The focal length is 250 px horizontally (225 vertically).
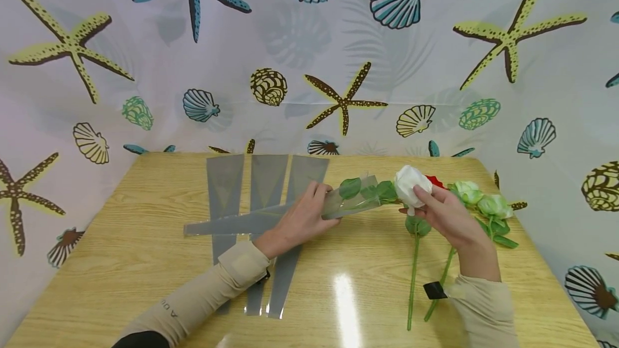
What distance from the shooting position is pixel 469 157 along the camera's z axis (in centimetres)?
72.7

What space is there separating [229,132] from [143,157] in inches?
10.72

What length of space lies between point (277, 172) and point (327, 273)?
319 millimetres

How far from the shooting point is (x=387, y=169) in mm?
689

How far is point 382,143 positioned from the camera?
0.695 meters

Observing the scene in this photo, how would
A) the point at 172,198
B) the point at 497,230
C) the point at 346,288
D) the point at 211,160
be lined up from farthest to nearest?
1. the point at 211,160
2. the point at 172,198
3. the point at 497,230
4. the point at 346,288

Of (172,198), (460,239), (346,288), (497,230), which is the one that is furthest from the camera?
(172,198)

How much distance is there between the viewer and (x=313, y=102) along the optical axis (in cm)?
59.2

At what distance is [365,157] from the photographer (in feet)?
2.383

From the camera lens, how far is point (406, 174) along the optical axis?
42.4cm

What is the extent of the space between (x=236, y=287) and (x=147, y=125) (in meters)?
0.511

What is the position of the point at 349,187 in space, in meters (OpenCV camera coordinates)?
(0.078, 0.029, 0.489)

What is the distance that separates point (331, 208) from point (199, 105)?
403 mm

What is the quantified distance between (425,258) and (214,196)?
0.513 meters

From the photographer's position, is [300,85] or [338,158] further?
[338,158]

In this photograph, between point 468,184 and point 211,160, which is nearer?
point 468,184

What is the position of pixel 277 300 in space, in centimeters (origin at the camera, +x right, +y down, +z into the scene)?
(-6.0, 26.2, 47.0)

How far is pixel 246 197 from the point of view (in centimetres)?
62.9

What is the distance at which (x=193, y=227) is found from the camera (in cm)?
55.1

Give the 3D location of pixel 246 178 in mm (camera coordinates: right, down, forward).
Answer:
(-168, 14, 672)

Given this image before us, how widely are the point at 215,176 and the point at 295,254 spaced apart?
0.328m

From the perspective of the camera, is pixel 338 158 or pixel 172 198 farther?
pixel 338 158

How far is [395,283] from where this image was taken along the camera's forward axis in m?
0.487
